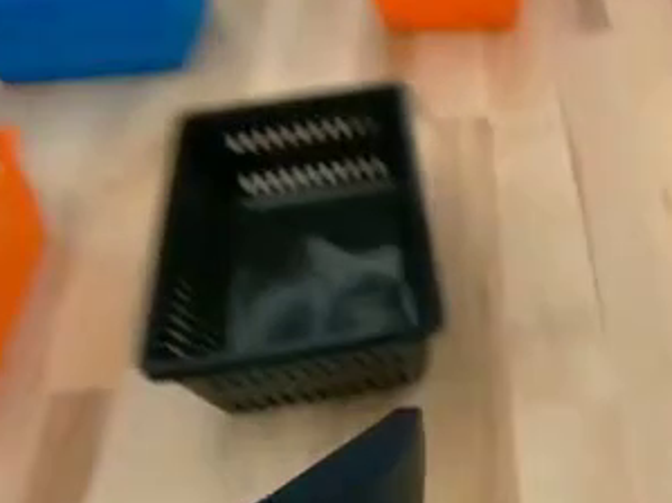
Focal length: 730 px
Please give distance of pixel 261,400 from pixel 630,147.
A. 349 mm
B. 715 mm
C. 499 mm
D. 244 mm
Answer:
D. 244 mm
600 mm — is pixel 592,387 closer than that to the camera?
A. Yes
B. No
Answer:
A. Yes
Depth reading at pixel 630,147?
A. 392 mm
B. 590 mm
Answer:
A. 392 mm
